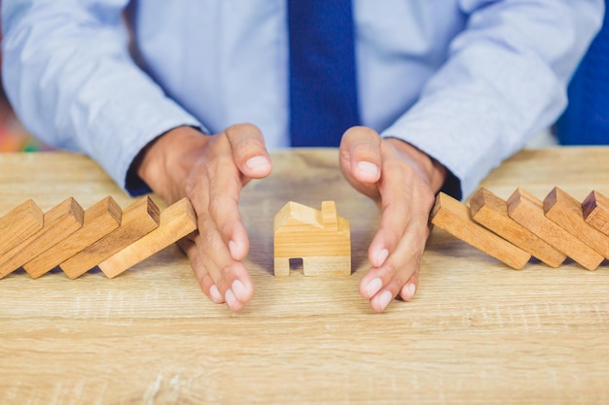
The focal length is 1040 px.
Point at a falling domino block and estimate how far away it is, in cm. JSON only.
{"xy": [475, 232], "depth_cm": 66.8}
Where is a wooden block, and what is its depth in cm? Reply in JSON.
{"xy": [116, 238], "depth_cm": 65.9}
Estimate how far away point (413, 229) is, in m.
0.664
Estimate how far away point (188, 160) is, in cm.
73.2
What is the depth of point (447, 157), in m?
0.743
